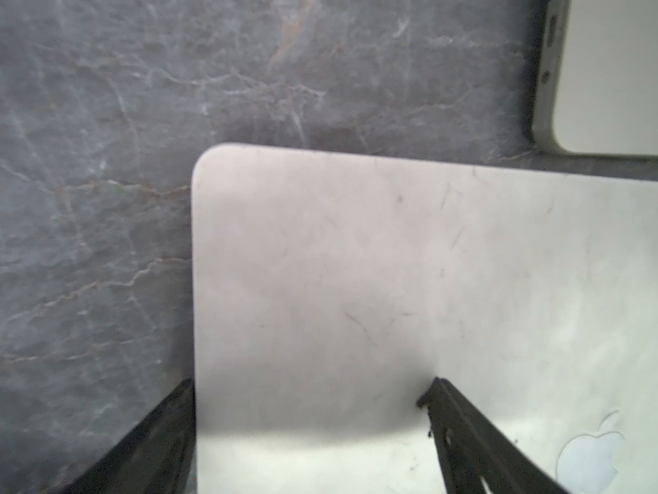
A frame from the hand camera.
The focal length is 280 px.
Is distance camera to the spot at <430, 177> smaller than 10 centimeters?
Yes.

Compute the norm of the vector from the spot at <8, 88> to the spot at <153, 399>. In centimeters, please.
As the crow flies, the spot at <8, 88> to the spot at <153, 399> is 9.5 centimeters.

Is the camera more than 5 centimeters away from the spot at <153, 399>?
Yes.

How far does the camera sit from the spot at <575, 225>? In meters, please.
Seen from the camera, the spot at <575, 225> lies at a depth of 0.102 meters.

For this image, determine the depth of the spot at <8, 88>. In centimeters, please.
The camera sees the spot at <8, 88> at a depth of 6.8 centimeters.

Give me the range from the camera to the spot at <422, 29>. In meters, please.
The distance between the lens and the spot at <422, 29> is 0.086 meters.

